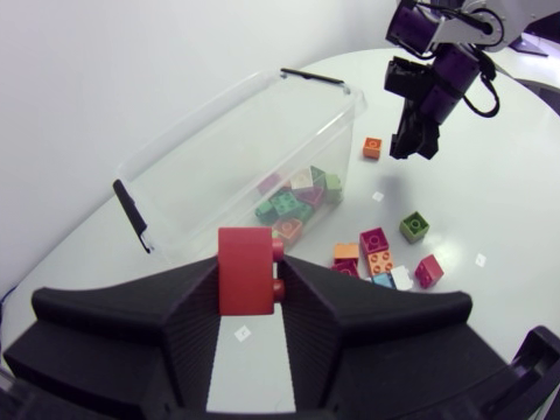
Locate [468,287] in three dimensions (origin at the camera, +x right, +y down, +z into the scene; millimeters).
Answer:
(254, 107, 278)

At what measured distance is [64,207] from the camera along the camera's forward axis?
1.548 ft

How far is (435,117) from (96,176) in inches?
26.24

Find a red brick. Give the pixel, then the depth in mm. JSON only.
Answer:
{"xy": [245, 268], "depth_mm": 95}

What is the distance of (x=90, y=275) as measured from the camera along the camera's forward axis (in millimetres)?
409

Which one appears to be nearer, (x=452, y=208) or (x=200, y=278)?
(x=200, y=278)

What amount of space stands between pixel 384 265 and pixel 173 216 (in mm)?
301

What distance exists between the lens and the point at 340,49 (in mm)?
856

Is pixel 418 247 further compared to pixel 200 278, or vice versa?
pixel 418 247

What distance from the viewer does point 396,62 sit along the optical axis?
0.28m

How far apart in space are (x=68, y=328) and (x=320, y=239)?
35.5 centimetres

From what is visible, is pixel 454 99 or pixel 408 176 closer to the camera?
pixel 454 99

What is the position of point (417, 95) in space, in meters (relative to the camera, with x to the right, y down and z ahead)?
(0.175, -0.138, 0.276)

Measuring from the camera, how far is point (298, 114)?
38.8cm

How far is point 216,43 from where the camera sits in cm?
54.6

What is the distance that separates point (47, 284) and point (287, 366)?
1.803 ft

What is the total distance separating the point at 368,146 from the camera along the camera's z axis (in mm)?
455

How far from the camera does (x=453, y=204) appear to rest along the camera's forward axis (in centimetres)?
35.7
